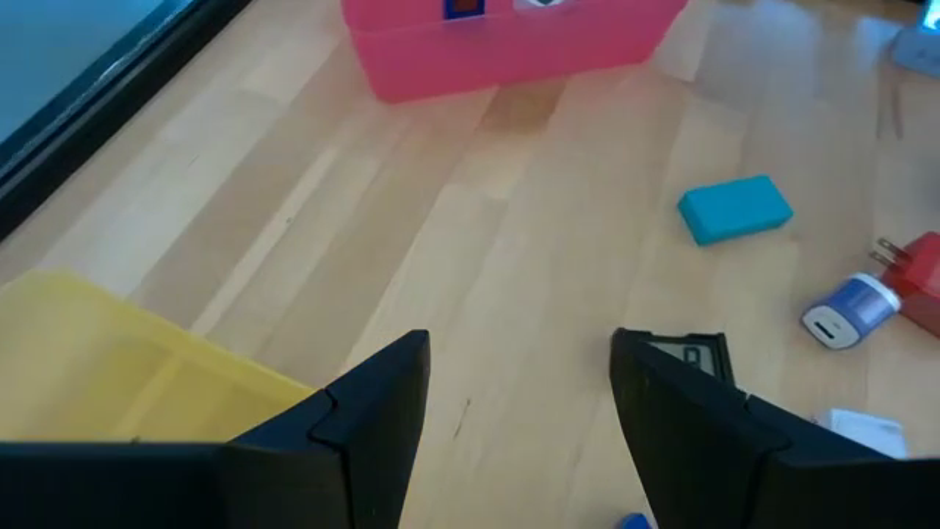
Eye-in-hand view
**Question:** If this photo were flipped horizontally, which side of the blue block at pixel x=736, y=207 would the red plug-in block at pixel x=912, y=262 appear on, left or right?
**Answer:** left

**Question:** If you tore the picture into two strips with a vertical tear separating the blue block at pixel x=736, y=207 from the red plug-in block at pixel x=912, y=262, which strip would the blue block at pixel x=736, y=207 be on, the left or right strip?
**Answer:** left

